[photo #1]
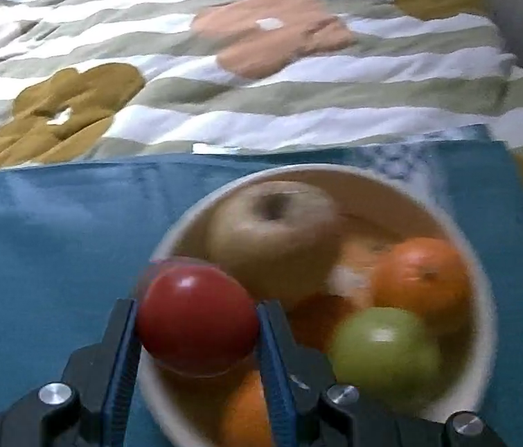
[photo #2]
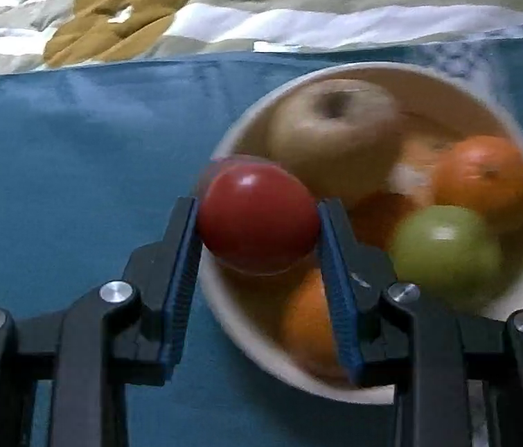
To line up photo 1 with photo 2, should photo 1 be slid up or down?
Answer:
up
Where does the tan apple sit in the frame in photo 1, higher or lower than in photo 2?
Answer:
lower
